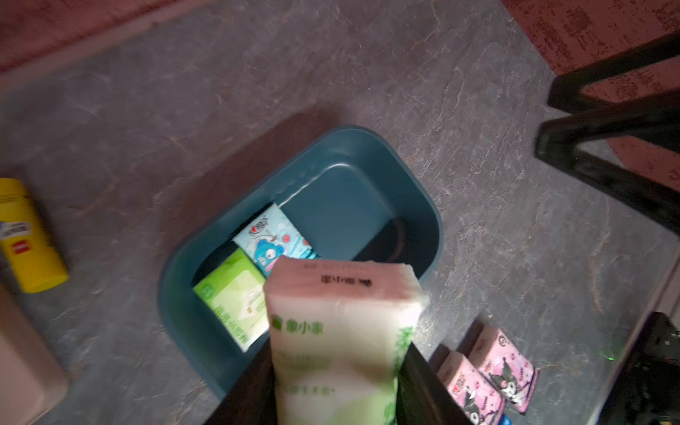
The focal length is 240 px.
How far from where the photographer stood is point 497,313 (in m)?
0.32

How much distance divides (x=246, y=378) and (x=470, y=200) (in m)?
0.35

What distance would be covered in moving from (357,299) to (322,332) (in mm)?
14

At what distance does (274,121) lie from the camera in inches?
11.52

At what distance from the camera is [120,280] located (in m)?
0.23

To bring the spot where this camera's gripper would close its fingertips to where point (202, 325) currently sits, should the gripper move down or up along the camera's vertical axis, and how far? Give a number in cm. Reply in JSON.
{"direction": "down", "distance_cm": 4.4}

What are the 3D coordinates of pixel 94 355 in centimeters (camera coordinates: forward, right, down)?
(21.7, -22.1, 12.3)

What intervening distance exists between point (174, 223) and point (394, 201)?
0.24m

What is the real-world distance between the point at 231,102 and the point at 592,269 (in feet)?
1.85

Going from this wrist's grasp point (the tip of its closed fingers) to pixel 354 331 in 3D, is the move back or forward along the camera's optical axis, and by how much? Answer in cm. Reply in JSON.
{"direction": "back", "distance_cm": 2.4}

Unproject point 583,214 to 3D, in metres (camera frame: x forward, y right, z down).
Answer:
(0.381, 0.395, 0.005)

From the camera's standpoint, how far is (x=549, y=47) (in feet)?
1.49

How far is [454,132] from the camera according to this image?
351mm

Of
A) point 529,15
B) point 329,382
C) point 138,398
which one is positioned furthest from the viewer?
point 529,15

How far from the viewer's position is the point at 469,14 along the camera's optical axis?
1.310ft

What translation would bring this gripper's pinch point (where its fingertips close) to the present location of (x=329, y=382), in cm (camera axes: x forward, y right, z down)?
(-2.0, -0.3, 0.0)

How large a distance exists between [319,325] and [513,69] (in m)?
0.51

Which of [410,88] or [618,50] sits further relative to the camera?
[618,50]

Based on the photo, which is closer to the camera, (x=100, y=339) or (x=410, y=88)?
(x=100, y=339)

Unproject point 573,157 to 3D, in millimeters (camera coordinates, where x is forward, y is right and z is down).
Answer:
(104, 103, -22)

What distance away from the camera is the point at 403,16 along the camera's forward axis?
1.204ft

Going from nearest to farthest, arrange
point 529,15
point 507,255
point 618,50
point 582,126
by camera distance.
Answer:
point 582,126, point 507,255, point 618,50, point 529,15

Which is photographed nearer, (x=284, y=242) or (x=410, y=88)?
(x=284, y=242)

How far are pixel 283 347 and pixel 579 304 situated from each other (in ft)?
1.54

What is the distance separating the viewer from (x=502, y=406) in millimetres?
266

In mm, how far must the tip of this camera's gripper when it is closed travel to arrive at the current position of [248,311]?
153

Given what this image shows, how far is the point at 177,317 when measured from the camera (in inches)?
7.32
